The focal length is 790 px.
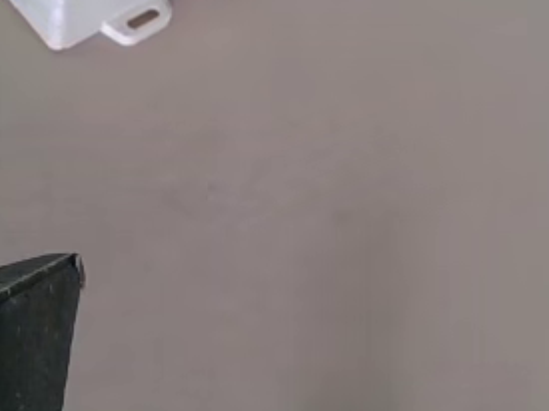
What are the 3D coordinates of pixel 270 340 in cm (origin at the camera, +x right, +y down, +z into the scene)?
(-0.1, 3.6, 21.1)

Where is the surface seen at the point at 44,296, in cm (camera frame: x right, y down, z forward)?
(-2.6, 1.0, 9.0)

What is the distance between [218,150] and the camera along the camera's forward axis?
0.23 m

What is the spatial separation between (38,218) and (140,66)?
56mm

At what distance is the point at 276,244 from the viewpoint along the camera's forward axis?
22.4 centimetres

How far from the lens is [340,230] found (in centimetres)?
23.3

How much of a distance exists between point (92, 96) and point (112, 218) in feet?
0.12

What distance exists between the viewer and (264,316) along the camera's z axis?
0.701 ft

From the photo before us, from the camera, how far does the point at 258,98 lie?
0.24m

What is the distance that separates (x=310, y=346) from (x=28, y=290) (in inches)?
5.45

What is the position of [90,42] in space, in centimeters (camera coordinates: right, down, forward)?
(-5.4, -4.8, 23.0)

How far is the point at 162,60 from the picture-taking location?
236mm

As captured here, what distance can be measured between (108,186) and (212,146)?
0.03 m

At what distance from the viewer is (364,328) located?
0.22 m

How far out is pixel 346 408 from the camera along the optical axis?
0.692 feet

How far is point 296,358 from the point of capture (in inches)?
8.33
